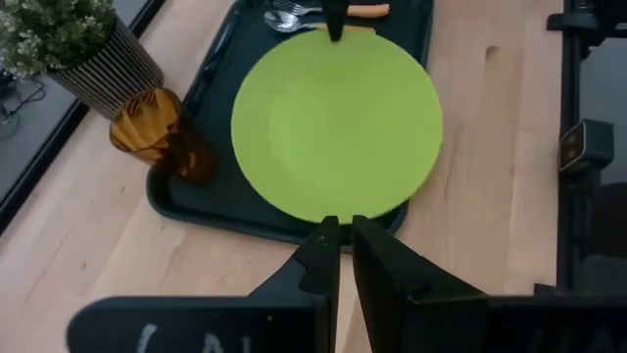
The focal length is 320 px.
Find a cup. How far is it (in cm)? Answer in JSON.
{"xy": [155, 109], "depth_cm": 40.0}
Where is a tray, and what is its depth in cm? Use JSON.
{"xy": [222, 205], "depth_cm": 42.2}
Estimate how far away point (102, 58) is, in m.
0.447
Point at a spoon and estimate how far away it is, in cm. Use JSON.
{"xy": [284, 23], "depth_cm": 55.7}
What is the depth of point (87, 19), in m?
0.406
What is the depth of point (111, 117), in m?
0.535
